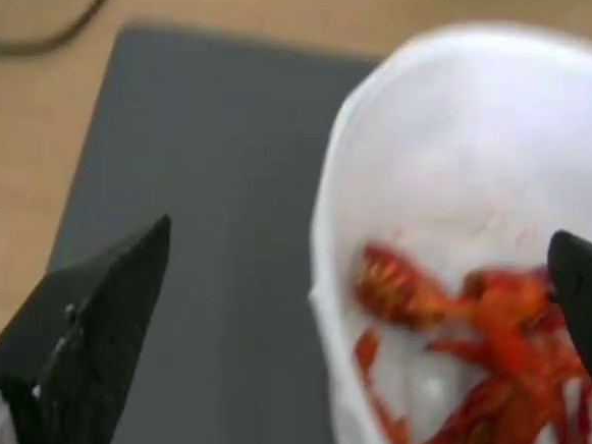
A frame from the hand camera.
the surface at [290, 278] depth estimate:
29.5 cm
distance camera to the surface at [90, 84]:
36.8 cm
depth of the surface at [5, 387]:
7.7 cm
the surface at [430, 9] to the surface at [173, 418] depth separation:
24.2 cm
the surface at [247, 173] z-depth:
33.7 cm
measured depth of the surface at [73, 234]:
29.3 cm
